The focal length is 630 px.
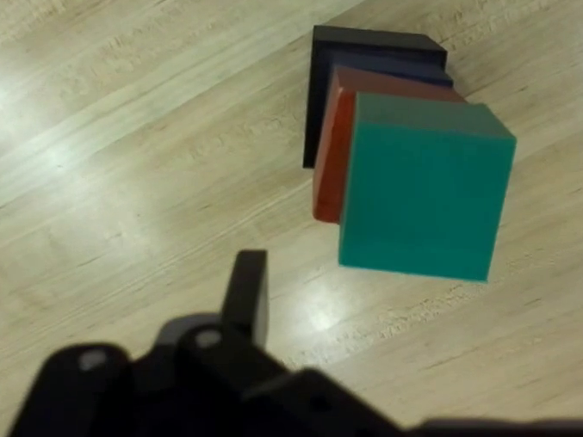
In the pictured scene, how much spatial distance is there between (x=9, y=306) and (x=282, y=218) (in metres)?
0.204

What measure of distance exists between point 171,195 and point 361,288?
140 mm

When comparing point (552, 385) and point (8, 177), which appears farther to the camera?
point (552, 385)

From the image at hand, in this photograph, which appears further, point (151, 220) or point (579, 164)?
point (151, 220)

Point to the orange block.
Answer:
(337, 162)

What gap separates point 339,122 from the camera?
0.219 m

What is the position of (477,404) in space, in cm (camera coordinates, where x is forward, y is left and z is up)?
(45.7, -13.6, -13.6)

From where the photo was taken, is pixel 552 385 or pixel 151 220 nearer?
pixel 151 220

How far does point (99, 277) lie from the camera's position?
0.439m

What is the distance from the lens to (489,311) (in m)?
0.427

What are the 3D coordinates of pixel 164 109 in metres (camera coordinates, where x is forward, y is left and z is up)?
(0.390, 0.077, 0.067)

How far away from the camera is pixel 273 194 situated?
0.405m

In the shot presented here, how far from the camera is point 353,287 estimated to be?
0.426m

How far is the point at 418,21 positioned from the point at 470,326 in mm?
209

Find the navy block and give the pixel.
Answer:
[389, 64]

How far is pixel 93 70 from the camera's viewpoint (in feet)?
1.263

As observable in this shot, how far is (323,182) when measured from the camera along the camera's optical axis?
22.6cm

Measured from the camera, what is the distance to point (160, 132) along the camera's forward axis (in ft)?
1.299

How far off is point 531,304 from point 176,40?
0.287 meters
